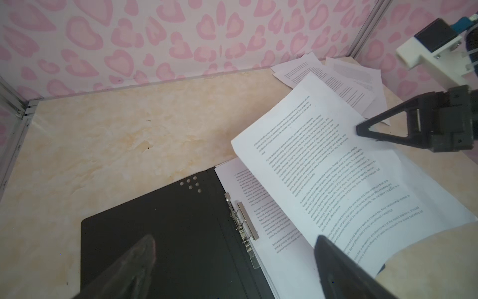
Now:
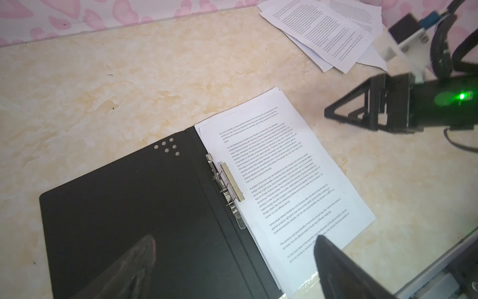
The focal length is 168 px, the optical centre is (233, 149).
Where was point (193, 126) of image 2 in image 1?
[213, 167]
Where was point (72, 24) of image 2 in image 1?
[124, 80]
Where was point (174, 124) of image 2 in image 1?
[197, 164]
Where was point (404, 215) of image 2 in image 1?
[420, 270]
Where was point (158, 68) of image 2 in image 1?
[187, 116]
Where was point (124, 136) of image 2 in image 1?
[155, 173]
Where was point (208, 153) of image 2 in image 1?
[226, 192]
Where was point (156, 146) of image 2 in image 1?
[181, 183]
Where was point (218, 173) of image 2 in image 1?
[234, 211]
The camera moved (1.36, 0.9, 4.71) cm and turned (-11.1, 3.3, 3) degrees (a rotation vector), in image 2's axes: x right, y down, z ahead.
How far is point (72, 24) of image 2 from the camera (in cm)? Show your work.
Same point in image 1: (124, 80)
Lens distortion: small, but non-square pixels can throw off triangulation
Depth ≈ 41.4 cm
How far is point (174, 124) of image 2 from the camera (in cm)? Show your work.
Same point in image 1: (197, 164)
Lens distortion: small
Corrected for the turn = (197, 164) rotated by (11.1, -3.3, -3) degrees = (187, 133)
Parallax in x = 187 − 174 = 13 px
Pixels from centre = 187 − 233 = -46 px
Depth = (focal length × move right − pixels from centre × move ahead) / parallax = (168 × 1.36 − (-46) × 4.71) / 13 = (228.48 − (-216.66)) / 13 = 445.14 / 13 = 34.2 cm
